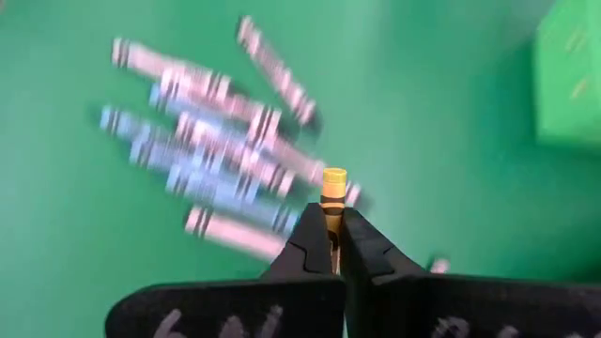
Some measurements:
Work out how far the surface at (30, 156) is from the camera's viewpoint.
Somewhere near 7.0 in.
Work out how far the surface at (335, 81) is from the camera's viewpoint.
Somewhere near 8.1 in.
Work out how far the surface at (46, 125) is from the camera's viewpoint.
Somewhere near 7.2 in.
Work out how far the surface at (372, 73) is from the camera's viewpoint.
Somewhere near 8.2 in.
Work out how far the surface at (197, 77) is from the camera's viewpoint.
Somewhere near 7.5 in.
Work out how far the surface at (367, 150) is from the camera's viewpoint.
Somewhere near 7.7 in.
